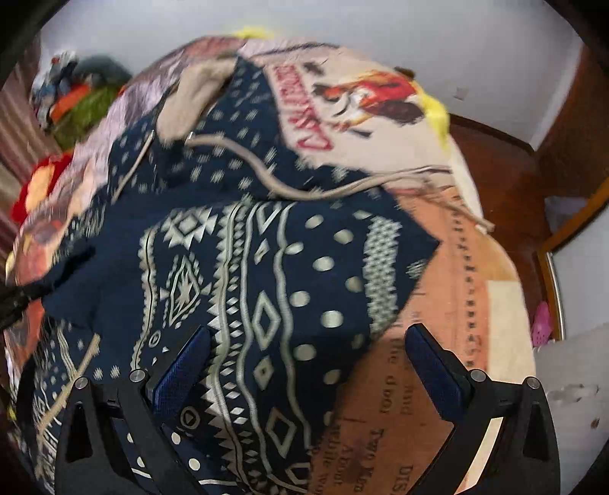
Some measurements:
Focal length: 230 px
Are the camera and pixel [238, 101] separated by more than 30 cm?
A: Yes B: No
B: No

Range to pixel [434, 269]?
A: 12.6 cm B: 25.4 cm
A: 12.6 cm

does the camera sit more than 17 cm from pixel [267, 67]
A: Yes B: No
A: Yes

